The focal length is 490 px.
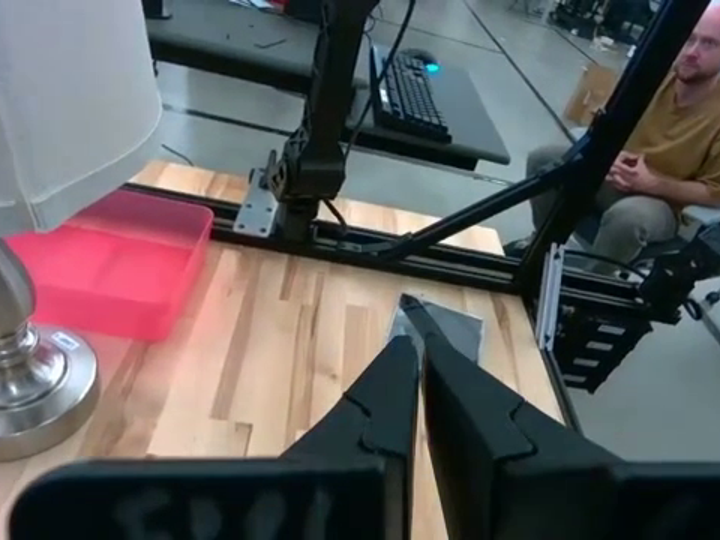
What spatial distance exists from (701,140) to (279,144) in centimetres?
195.8

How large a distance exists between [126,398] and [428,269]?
428mm

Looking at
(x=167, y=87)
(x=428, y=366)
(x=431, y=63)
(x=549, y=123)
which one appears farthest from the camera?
(x=549, y=123)

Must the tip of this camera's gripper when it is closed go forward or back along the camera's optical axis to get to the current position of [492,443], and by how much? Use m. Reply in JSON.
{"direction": "back", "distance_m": 0.047}

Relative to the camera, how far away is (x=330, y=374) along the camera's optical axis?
1.814ft

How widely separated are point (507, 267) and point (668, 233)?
51.51 inches

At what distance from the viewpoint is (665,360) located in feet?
6.755

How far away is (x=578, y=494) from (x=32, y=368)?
19.28 inches

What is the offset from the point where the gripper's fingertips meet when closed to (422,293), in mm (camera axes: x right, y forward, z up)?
(76, 591, -14)

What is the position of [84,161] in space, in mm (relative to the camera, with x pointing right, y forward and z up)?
(-134, 240, 53)

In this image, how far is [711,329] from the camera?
7.604 ft

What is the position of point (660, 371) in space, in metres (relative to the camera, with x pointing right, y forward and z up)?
(1.279, 1.999, -0.431)

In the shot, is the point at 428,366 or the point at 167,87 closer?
the point at 428,366

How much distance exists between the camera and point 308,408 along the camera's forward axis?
0.512 m

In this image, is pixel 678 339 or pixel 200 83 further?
pixel 200 83

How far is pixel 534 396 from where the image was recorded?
595 mm

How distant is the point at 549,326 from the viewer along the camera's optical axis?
67.4cm

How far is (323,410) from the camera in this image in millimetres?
516

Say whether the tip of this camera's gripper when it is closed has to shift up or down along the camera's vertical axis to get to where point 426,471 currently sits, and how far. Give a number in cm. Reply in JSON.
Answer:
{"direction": "down", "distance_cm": 18.4}

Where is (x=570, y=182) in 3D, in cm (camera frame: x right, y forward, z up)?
(27.4, 62.1, 11.4)

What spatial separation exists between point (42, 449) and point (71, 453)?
2.2 centimetres

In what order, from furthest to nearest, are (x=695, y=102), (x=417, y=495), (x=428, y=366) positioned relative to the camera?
(x=695, y=102) → (x=417, y=495) → (x=428, y=366)

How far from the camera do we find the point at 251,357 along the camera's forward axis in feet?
1.797

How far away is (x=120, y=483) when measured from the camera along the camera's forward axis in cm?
3.5

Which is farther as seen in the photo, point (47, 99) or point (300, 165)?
point (300, 165)

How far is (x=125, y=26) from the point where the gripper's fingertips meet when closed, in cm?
24.8

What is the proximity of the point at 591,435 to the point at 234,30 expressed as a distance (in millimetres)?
1638
